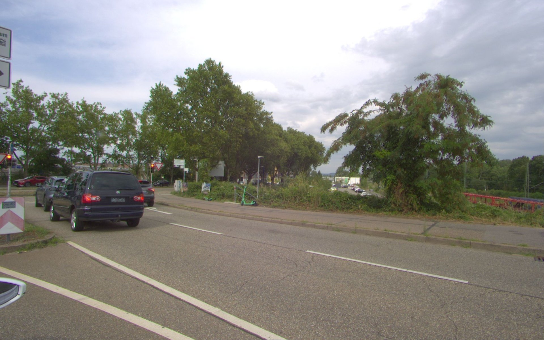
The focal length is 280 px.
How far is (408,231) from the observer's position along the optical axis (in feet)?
27.4

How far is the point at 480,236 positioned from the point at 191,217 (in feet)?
33.1

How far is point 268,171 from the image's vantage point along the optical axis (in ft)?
253

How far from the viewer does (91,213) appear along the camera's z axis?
7408 millimetres

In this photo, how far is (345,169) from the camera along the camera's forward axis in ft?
45.3

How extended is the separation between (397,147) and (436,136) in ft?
5.39

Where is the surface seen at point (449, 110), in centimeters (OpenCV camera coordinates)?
(628, -220, 987)

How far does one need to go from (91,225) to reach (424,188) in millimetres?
12010

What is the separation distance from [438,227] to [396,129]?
183 inches

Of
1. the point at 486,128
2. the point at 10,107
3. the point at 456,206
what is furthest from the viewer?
the point at 10,107

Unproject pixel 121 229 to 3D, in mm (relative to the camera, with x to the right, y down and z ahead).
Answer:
(-4480, 1554, 8280)

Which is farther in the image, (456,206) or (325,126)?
(325,126)

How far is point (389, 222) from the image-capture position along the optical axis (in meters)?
10.0

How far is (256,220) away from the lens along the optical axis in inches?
457

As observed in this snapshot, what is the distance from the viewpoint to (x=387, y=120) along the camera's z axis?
1080 cm

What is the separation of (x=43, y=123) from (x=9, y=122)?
510 centimetres

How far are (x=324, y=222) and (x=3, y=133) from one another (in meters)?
47.1

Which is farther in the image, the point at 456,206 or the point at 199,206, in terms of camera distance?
the point at 199,206

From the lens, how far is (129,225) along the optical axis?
900 centimetres

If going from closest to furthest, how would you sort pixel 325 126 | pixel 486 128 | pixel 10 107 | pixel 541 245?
pixel 541 245, pixel 486 128, pixel 325 126, pixel 10 107

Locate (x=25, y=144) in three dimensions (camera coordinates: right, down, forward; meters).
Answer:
(-36.99, -4.46, 41.74)

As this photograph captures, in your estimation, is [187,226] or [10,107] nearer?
[187,226]

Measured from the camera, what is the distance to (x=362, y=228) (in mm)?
8954
